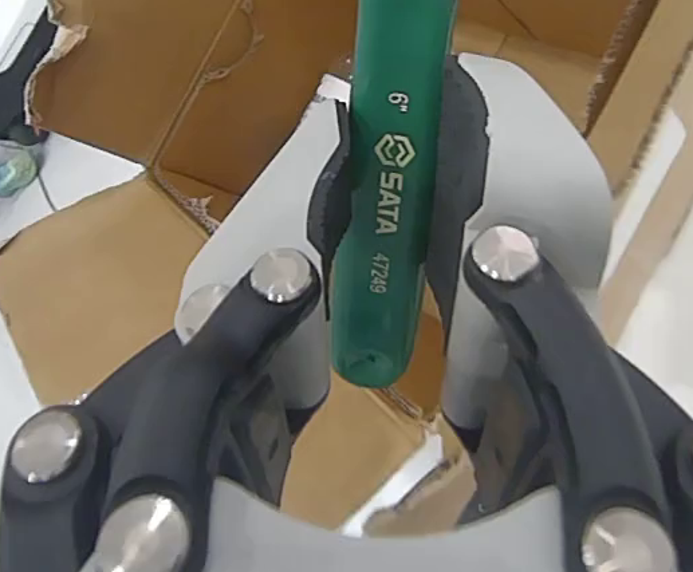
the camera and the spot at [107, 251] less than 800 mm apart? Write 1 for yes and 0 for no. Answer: 1
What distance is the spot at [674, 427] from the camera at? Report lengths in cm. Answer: The camera sees the spot at [674, 427] at a depth of 7.7 cm.
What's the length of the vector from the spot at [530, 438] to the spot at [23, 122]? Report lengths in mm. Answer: The spot at [23, 122] lies at a distance from the spot at [530, 438] of about 2510 mm.
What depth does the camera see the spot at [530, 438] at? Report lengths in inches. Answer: From where the picture was taken, the spot at [530, 438] is about 3.2 in away.
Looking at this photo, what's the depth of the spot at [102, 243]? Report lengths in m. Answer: The distance between the lens and the spot at [102, 243] is 0.418 m.
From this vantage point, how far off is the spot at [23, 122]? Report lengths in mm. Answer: In camera coordinates, the spot at [23, 122] has a depth of 2234 mm.
